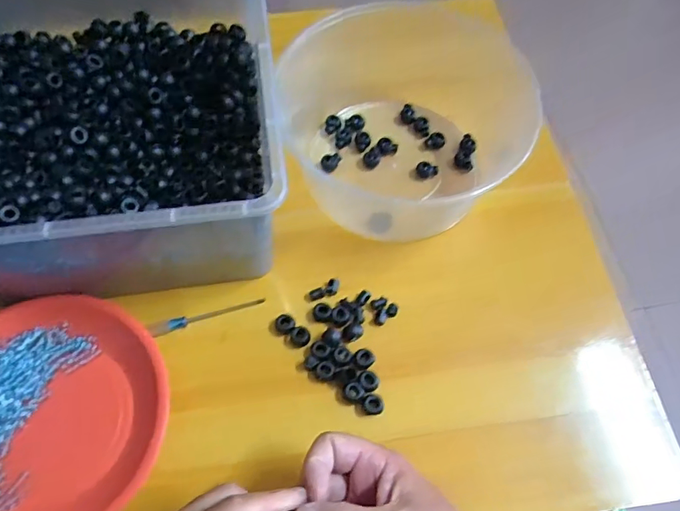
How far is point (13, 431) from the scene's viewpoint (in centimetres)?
37.3

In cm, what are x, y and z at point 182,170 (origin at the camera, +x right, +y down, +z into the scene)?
(-15.6, -8.3, 48.5)

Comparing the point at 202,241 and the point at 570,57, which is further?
the point at 570,57

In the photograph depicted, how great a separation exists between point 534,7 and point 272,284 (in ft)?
5.045

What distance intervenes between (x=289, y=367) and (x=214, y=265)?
0.381ft

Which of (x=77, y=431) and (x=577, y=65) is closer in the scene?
(x=77, y=431)

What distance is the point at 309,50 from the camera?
0.450 meters

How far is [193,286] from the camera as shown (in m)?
0.443

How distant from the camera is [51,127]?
0.466 meters

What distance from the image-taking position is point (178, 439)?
38.1 centimetres

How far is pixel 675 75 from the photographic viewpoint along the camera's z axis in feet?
4.758

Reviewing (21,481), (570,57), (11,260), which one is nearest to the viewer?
(21,481)

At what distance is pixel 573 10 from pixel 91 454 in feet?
5.729

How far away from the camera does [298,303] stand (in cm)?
43.3

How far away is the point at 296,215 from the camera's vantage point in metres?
0.447

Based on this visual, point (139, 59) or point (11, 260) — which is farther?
point (139, 59)

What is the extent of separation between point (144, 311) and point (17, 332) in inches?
4.07

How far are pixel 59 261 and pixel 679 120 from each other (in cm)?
175.1

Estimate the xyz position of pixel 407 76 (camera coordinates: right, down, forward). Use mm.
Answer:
(70, -183, 508)

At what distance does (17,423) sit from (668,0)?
171.4 cm

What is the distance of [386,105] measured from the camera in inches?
20.84

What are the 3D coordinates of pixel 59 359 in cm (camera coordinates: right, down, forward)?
(-23.5, 8.8, 40.2)

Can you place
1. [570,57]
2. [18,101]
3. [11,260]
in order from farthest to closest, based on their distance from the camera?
1. [570,57]
2. [18,101]
3. [11,260]
